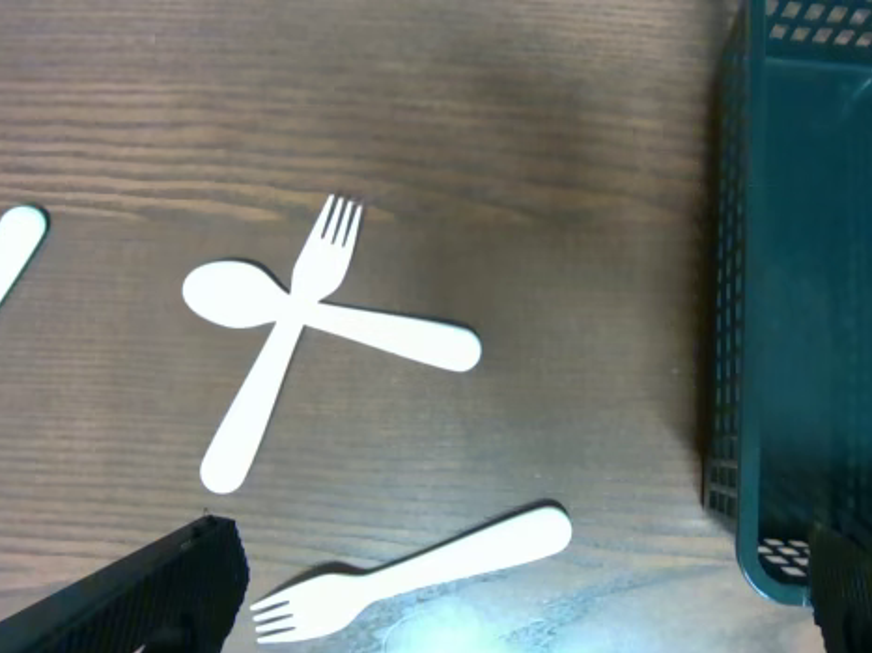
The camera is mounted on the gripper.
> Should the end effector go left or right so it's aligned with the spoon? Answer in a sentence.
To center on the spoon, the arm must translate left.
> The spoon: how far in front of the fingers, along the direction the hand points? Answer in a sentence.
The approach-axis offset between the TCP and the spoon is 21.4 centimetres.
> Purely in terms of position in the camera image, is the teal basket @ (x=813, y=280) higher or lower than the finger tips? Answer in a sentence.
The teal basket @ (x=813, y=280) is higher in the camera image.
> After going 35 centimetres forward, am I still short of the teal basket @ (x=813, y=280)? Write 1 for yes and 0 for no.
0
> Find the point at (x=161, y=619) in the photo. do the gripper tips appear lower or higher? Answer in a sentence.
In the photo, the gripper tips appear higher than the point at (x=161, y=619).
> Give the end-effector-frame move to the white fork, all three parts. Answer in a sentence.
The three-part move needed to put the fingertips on the white fork is 4.9 centimetres to the left, 16.1 centimetres down and 14.7 centimetres forward.
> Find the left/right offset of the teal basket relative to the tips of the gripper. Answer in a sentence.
The lateral move that lines the hand up with the teal basket is 16.1 centimetres to the right.
